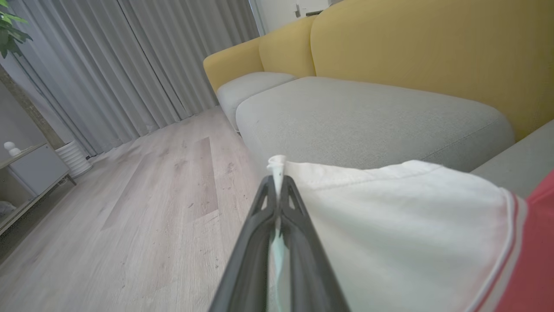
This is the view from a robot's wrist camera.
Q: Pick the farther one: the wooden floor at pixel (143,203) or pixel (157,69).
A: pixel (157,69)
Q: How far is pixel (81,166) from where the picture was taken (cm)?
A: around 231.9 centimeters
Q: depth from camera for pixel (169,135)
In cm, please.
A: around 260.5 centimeters
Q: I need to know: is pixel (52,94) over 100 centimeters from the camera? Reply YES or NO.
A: YES
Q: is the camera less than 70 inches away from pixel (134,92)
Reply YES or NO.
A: NO
